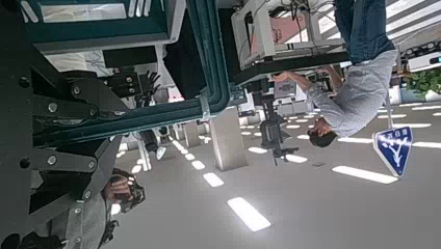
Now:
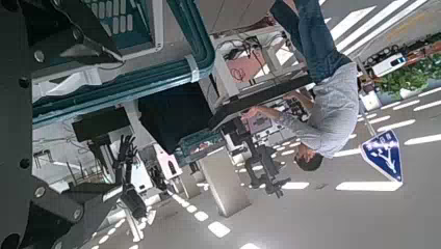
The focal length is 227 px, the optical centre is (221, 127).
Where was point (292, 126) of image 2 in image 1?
[319, 99]
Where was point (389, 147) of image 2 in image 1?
[401, 143]
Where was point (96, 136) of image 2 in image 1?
[123, 66]
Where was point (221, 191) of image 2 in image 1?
[222, 146]
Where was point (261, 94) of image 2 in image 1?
[296, 61]
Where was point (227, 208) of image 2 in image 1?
[224, 163]
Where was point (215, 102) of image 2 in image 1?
[247, 58]
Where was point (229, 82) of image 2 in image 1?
[268, 41]
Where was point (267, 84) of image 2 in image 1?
[304, 52]
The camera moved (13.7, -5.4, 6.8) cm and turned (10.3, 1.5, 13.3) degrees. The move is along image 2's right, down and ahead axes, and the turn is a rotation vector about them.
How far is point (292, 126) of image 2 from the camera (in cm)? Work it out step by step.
Same point in image 1: (319, 99)
Lens distortion: small
Corrected for the turn = (319, 99) rotated by (-10.3, -1.5, -13.3) degrees = (307, 119)
Parallax in x = 307 - 292 = 15 px
Pixels from centre = 307 - 221 = 86 px
Depth = (focal length × move right - pixels from centre × move ahead) / parallax = (227 × 13.7 - 86 × 6.8) / 15 = (3109.9 - 584.8) / 15 = 2525.1 / 15 = 168.3 cm
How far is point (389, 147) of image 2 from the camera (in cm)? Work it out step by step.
Same point in image 1: (401, 143)
Lens distortion: small
Corrected for the turn = (401, 143) rotated by (-10.3, -1.5, -13.3) degrees = (397, 142)
Parallax in x = 397 - 389 = 8 px, too small to triangulate
Depth by eye ≈ 221.9 cm
